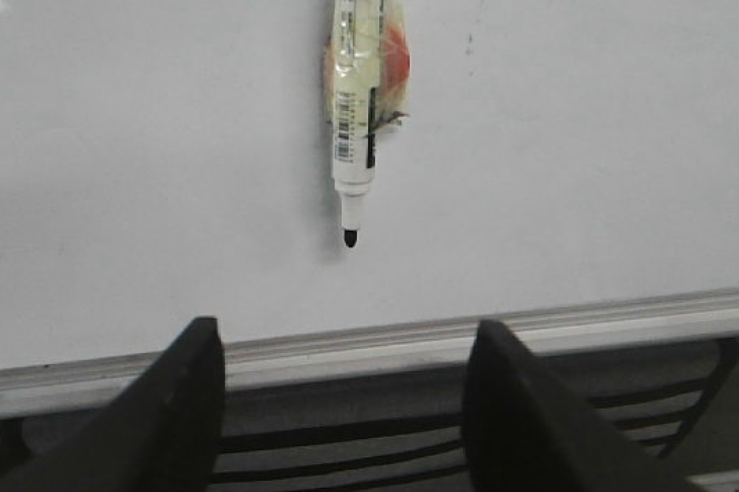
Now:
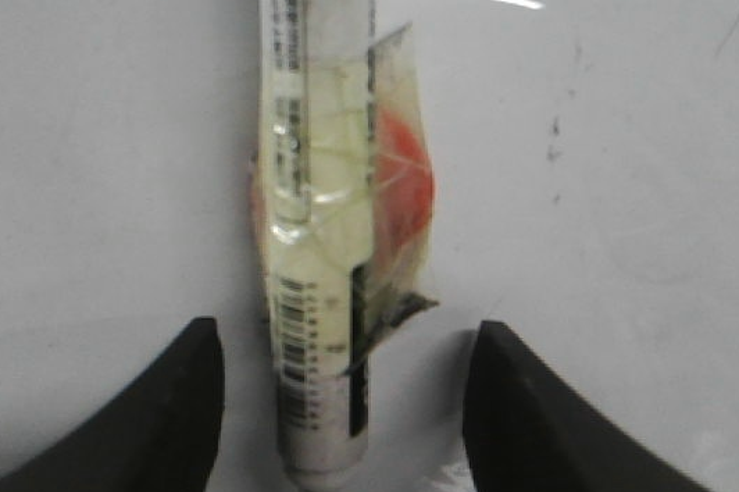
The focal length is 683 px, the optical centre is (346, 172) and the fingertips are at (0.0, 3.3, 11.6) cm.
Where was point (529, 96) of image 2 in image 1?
[457, 22]
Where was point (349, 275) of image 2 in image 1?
[369, 90]
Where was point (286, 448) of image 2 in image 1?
[337, 174]
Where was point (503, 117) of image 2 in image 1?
[444, 32]
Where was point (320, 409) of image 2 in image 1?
[354, 152]
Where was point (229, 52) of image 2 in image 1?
out of view
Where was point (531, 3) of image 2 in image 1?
out of view
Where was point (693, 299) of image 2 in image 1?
[539, 128]
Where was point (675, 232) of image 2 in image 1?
[531, 93]
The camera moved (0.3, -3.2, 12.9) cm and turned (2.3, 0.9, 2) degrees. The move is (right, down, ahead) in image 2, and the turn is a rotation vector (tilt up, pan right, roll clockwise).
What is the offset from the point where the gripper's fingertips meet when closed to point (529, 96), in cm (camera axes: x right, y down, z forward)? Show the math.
In image 1: (457, 22)
Lens distortion: small
Without the rotation = (457, 22) rotated by (-2.3, -0.9, -2) degrees = (440, 47)
Shift in x = 440 - 529 = -89 px
Pixels from centre = 440 - 346 = 94 px
Depth = (focal length * move right - pixels from centre * move ahead) / shift = (683 * 0.3 - 94 * 12.9) / (-89) = (204.9 - 1212.6) / (-89) = -1007.7 / (-89) = 11.3 cm
Right of the camera = (x - centre x) * depth / focal length = (529 - 346) * 11.3 / 683 = 3.0 cm
Down from the camera = (y - centre y) * depth / focal length = (96 - 172) * 11.3 / 683 = -1.3 cm
From the fingertips = (right, down, depth) - fingertips = (3.0, -1.3, 11.3) - (0.0, 3.3, 11.6) = (3.0, -4.6, -0.3) cm
Between the fingers? no
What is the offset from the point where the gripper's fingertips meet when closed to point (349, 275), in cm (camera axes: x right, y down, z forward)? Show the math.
In image 1: (369, 90)
Lens distortion: small
Without the rotation = (369, 90) rotated by (-2.3, -0.9, -2) degrees = (356, 117)
Shift in y = 117 - 275 = -158 px
Pixels from centre = 117 - 172 = -55 px
Depth = (focal length * move down - pixels from centre * move ahead) / shift = (683 * (-3.2) - (-55) * 12.9) / (-158) = (-2185.6 - (-709.5)) / (-158) = -1476.1 / (-158) = 9.3 cm
Right of the camera = (x - centre x) * depth / focal length = (349 - 346) * 9.3 / 683 = 0.0 cm
Down from the camera = (y - centre y) * depth / focal length = (275 - 172) * 9.3 / 683 = 1.4 cm
From the fingertips = (right, down, depth) - fingertips = (0.0, 1.4, 9.3) - (0.0, 3.3, 11.6) = (0.0, -1.9, -2.3) cm
Between the fingers? no
